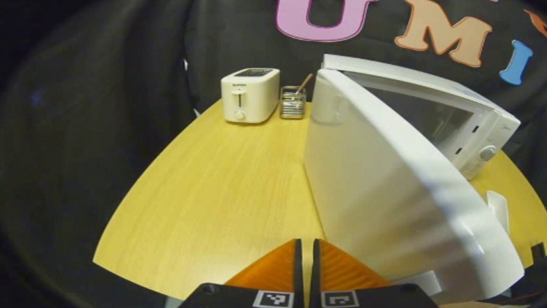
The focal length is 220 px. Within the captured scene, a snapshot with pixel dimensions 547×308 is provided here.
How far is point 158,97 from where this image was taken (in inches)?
25.59

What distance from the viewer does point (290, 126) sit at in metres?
0.61

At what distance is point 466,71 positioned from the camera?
1.548 ft

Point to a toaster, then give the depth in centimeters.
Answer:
[250, 94], 53.3 centimeters

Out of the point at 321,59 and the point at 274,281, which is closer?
the point at 274,281

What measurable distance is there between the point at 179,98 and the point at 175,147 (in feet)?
1.19

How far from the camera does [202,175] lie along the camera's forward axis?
0.42m

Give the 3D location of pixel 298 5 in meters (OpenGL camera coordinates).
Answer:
(0.050, 0.534, -0.517)

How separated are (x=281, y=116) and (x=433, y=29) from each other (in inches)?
23.83

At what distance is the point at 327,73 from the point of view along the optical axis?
10.02 inches

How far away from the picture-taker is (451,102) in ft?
0.84

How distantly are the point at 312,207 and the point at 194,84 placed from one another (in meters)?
0.71

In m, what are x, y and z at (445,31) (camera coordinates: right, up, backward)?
(0.521, 0.477, -0.404)

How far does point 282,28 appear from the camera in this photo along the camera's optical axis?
59.5 cm

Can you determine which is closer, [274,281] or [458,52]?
[274,281]

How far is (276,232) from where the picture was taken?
313 mm

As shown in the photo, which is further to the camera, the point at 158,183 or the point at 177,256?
the point at 158,183

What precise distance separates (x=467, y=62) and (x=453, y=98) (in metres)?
0.49

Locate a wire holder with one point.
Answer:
[292,102]
